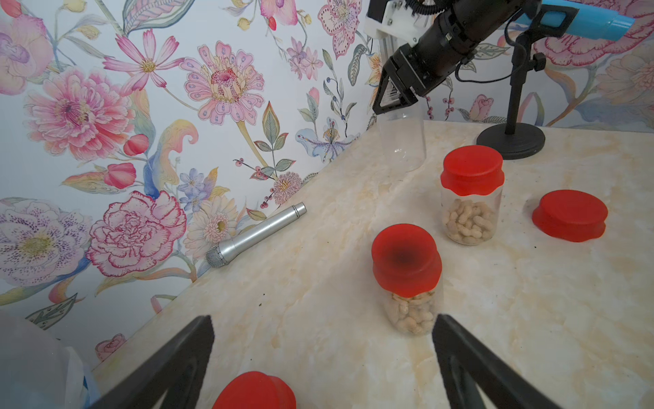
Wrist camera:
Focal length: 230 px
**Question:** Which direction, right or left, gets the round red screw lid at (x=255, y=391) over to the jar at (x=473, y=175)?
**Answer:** right

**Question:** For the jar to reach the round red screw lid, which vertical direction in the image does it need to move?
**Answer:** down

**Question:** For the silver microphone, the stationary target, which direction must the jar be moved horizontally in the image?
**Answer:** left

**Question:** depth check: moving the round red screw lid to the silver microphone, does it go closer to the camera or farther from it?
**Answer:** farther

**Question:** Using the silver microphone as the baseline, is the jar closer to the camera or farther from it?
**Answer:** closer

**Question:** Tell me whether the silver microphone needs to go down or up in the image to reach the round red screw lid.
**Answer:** down

